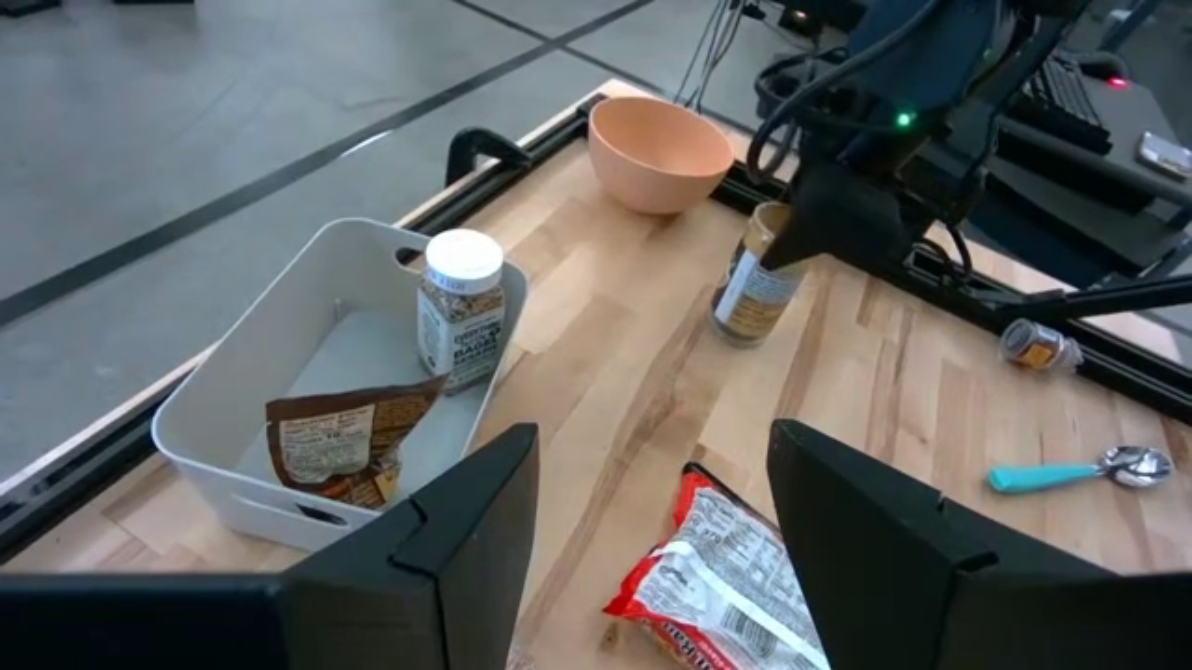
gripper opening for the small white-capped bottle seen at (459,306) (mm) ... 53
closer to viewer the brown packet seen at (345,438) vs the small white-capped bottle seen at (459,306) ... brown packet
